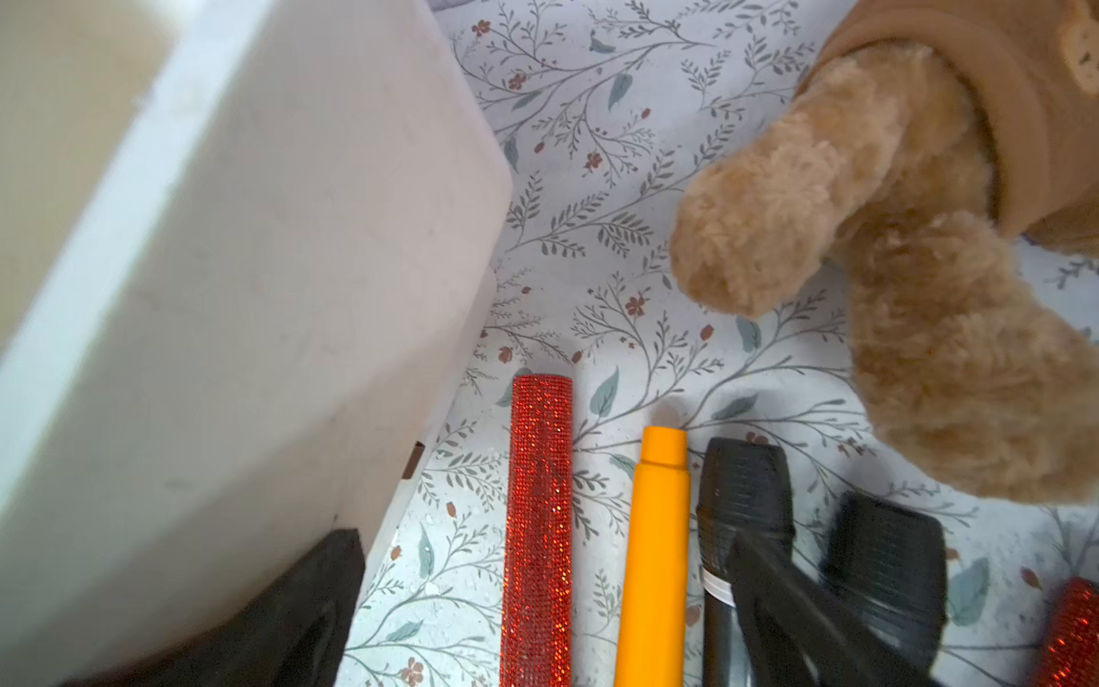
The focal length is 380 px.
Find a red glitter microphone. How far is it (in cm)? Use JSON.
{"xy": [536, 628], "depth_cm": 20.5}
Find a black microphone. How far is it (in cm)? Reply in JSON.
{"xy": [746, 499], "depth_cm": 18.5}
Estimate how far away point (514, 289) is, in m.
0.29
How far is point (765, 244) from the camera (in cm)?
13.9
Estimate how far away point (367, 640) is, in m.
0.26
